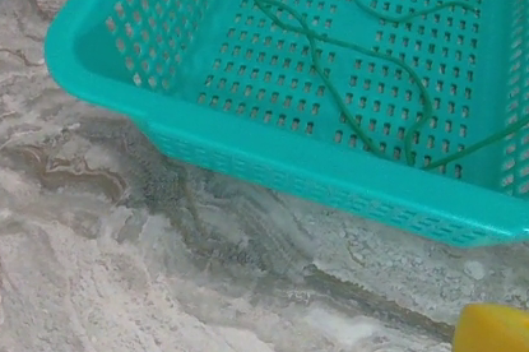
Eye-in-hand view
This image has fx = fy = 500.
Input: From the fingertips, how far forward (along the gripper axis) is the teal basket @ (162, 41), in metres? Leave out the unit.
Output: 0.229
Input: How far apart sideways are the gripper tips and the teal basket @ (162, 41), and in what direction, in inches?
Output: 1.0 left
